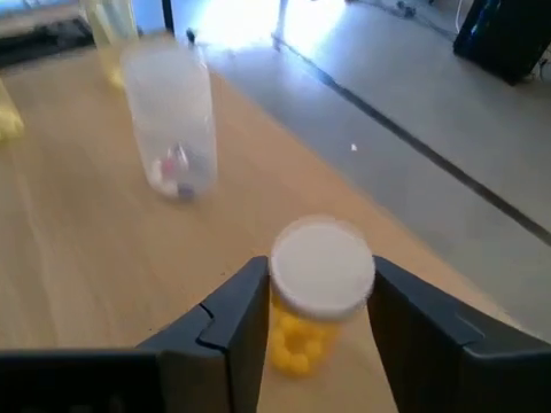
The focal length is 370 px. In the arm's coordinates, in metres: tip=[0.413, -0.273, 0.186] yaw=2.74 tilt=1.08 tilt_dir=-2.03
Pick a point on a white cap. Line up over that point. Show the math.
White cap: pixel (321, 262)
Spot straight below the gripper: (323, 269)
Gap right in the picture ≈ -0.005 m
Gap up in the picture ≈ -0.010 m
Picture right, in the arm's axes = (cos(yaw), sin(yaw)) = (cos(2.74), sin(2.74)) = (-0.920, 0.391)
Picture up, in the arm's axes = (-sin(yaw), cos(yaw)) = (-0.391, -0.920)
Move = gap right × picture right + gap up × picture up = -0.005 × (-0.920, 0.391) + (-0.010) × (-0.391, -0.920) = (0.009, 0.007) m
Target = tip + move = (0.413, -0.273) + (0.009, 0.007) = (0.422, -0.266) m
Distance to move = √(0.009² + 0.007²) = 0.011 m
Lined up before moving (within 0.02 m)? 0.011 < 0.02, so yes
